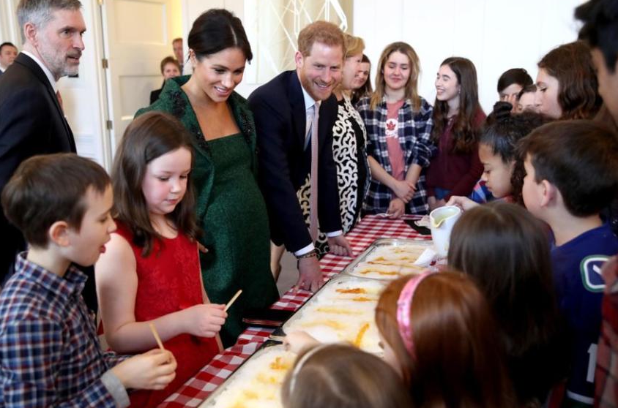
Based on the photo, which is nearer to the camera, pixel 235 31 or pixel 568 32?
pixel 235 31

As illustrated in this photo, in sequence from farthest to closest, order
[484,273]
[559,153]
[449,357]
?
[559,153], [484,273], [449,357]

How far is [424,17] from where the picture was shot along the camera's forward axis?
4110 millimetres

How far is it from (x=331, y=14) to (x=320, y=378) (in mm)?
4316

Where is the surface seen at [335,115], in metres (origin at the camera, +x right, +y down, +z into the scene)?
(0.12, -0.39, 2.46)

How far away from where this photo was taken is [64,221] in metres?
1.06

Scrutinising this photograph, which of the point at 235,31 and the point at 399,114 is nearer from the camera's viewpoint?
the point at 235,31

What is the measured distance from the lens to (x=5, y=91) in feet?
6.16

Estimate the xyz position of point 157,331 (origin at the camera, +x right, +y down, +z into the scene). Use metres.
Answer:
(-0.36, 0.31, 1.33)

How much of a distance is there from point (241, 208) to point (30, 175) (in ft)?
2.70

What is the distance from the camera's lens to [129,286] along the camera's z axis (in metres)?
1.33

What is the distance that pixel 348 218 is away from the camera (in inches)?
108

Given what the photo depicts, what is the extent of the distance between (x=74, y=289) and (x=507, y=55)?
355 cm

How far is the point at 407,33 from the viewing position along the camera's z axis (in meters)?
4.20

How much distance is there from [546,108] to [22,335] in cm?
182

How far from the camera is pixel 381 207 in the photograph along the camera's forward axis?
3.04 meters

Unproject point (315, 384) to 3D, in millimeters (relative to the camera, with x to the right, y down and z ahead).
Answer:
(8, 230, 702)

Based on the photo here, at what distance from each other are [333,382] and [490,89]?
12.0 feet

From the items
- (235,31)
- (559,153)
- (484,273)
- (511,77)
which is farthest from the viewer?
(511,77)

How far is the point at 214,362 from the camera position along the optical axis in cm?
136

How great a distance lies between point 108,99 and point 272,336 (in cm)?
507

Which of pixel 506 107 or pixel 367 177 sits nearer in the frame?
pixel 506 107

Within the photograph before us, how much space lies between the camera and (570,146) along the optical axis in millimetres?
1290
